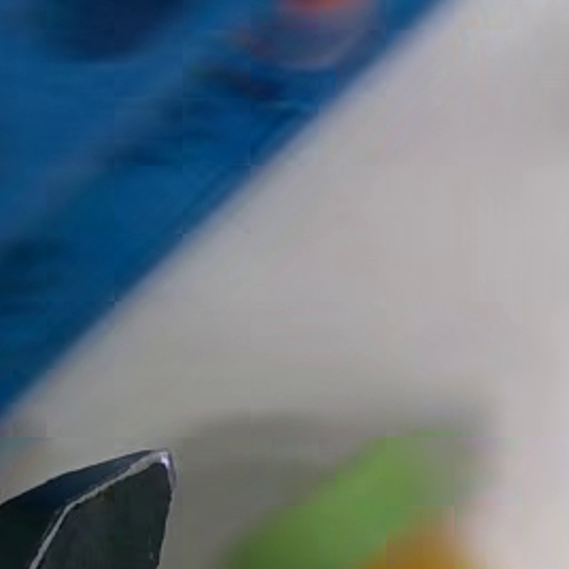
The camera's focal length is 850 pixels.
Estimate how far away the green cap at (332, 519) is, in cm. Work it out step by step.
True size ≈ 1.2 cm
Edge pixels: (313, 493), (368, 566)
Size in pixels = √((368 - 313)² + (566 - 493)²) = 91 px
Distance from the camera = focal length × true size / size in pixels = 850 × 1.2 / 91 = 11.2 cm
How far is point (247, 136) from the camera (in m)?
0.140
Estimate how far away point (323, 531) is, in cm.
10.9
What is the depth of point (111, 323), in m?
0.140
